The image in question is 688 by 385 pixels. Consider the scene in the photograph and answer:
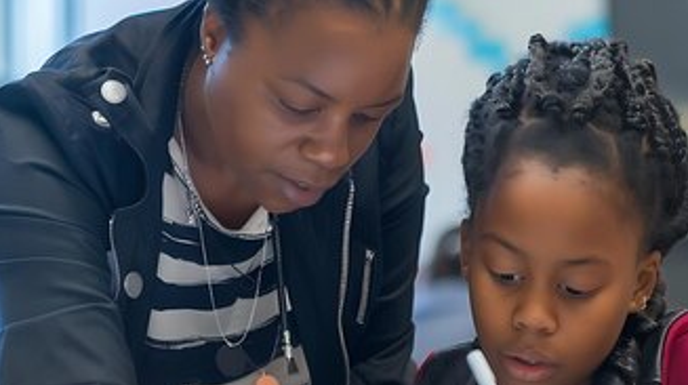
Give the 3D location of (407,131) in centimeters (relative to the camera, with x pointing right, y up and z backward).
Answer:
(6, 6, -152)

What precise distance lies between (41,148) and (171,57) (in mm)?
185

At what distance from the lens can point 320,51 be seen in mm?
1213

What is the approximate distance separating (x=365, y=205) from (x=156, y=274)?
22 cm

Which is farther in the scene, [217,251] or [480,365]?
[217,251]

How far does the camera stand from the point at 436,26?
5.31 m

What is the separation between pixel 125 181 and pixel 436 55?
4.04 m

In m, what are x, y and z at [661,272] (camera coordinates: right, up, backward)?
(0.27, -0.07, -1.39)

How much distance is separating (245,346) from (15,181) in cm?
31

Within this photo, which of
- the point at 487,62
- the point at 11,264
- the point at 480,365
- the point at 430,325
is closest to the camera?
the point at 480,365

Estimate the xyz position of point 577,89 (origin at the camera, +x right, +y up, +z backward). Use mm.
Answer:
(195, 86, -1356)

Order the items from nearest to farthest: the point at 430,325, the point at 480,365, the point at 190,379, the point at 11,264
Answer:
the point at 480,365
the point at 11,264
the point at 190,379
the point at 430,325

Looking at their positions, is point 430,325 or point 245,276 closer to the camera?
point 245,276

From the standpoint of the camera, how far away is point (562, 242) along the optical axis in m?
1.28

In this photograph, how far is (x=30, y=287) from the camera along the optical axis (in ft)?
3.79

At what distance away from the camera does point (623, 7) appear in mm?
4883

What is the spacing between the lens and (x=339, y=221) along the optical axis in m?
1.47

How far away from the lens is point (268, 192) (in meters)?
1.30

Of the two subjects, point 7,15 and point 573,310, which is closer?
point 573,310

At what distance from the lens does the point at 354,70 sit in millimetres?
1211

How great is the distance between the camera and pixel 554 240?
1.28 metres

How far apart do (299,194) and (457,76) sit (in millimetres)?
4059

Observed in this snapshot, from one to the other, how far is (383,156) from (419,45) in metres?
0.19
